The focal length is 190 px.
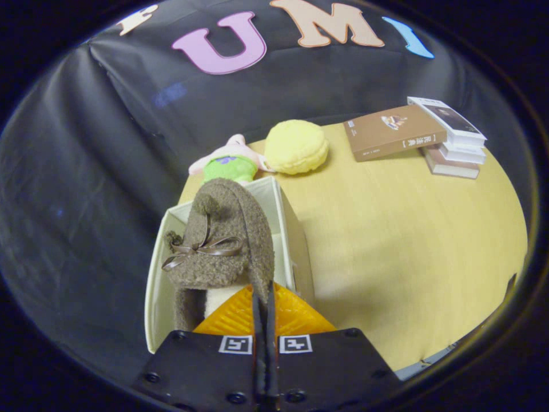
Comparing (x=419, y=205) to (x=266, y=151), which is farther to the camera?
(x=266, y=151)

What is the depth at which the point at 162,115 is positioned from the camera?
0.594 metres

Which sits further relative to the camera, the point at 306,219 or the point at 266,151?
the point at 266,151

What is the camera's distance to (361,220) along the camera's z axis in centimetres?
35.1

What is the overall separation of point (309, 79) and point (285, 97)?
0.125 meters

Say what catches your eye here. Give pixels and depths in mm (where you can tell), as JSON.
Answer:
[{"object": "fuzzy brown shoe", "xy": [221, 240]}, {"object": "plush toy", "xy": [230, 163], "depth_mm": 442}, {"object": "table", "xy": [410, 257], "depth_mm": 272}, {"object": "bow", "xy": [201, 250]}, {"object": "open white storage box", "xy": [290, 229]}]

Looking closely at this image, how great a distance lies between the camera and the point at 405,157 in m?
0.395

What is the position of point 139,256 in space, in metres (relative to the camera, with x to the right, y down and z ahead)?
(-0.542, 0.230, 0.590)

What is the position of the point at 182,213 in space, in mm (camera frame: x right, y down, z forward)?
(-160, 13, 300)

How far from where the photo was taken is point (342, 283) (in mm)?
294

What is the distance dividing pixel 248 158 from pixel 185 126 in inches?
17.19

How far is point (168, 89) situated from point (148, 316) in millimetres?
822

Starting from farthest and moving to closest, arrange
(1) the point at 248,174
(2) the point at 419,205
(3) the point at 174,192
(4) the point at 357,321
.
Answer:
1. (3) the point at 174,192
2. (1) the point at 248,174
3. (2) the point at 419,205
4. (4) the point at 357,321

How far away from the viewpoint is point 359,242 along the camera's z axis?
327 millimetres

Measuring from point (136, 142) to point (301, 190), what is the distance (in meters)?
0.711

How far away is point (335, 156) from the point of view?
472mm

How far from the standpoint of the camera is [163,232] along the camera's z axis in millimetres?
268

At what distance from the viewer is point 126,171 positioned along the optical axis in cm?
57.6
